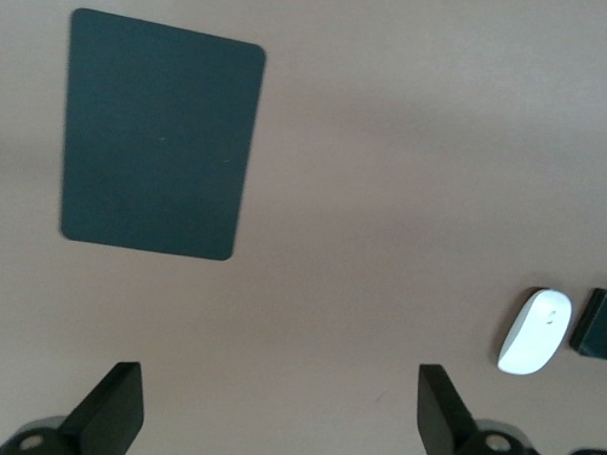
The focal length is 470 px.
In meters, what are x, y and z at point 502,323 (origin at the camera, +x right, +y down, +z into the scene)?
(0.230, 0.112, 0.544)

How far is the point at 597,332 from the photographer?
0.540 m

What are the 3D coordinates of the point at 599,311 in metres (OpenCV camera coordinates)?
(0.336, 0.096, 0.530)

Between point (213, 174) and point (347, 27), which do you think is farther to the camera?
point (213, 174)

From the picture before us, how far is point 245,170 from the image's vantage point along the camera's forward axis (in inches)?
17.44

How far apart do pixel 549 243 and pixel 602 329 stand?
0.422 ft

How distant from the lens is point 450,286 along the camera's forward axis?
51.7 centimetres

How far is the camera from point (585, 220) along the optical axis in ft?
1.665

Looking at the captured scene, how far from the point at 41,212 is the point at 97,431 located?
0.375 metres

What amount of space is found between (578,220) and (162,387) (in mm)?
491

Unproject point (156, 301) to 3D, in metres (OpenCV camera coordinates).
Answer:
(-0.150, 0.076, 0.484)

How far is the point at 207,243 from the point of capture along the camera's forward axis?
467 millimetres

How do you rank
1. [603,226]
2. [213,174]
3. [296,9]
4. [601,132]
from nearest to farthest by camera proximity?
[296,9] → [213,174] → [601,132] → [603,226]

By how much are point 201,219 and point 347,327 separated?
19.9cm

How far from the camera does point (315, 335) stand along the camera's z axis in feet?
1.709

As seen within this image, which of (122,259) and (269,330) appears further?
(269,330)

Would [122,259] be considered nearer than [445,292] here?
Yes

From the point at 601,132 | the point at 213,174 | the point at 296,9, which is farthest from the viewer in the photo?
the point at 601,132

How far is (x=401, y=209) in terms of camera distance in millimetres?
478

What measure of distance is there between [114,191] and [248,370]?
243mm

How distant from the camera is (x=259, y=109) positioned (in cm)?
42.5

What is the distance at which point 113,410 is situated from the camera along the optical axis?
0.428 feet

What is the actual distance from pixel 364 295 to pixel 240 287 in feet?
0.435
